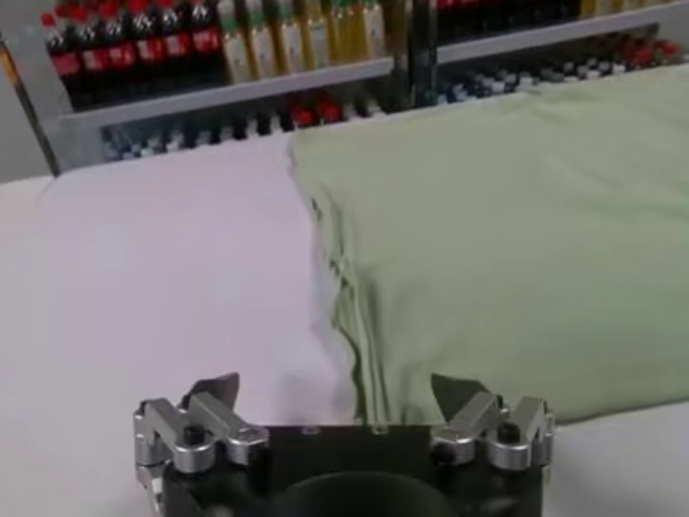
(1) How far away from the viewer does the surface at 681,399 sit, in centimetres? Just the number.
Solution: 26.6
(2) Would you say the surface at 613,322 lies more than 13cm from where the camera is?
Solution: yes
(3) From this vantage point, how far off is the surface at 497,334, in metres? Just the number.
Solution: 0.306
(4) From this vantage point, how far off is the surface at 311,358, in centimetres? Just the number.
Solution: 30.0
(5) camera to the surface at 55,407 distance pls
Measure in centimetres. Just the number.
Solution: 28.1
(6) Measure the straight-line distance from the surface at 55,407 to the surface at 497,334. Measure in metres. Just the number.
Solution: 0.282
